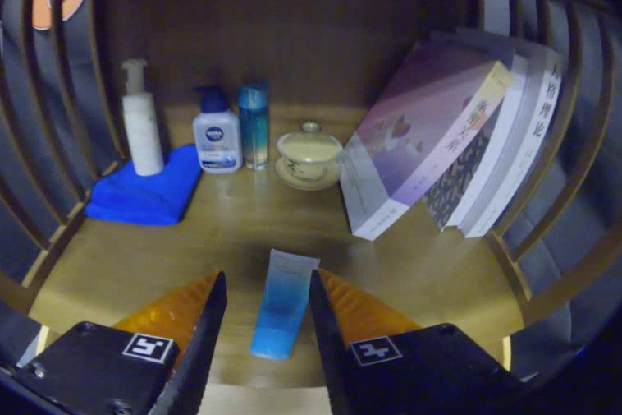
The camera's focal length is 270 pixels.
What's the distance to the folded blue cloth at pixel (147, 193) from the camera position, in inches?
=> approx. 11.6 in
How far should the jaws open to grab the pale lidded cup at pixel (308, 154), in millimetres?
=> approx. 71 mm
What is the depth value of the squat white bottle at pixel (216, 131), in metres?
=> approx. 0.325 m
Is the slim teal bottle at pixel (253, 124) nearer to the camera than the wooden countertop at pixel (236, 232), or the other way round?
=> the wooden countertop
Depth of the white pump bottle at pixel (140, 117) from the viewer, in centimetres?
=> approx. 30.8 cm
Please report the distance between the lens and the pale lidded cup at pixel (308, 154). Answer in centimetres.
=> approx. 30.9 cm
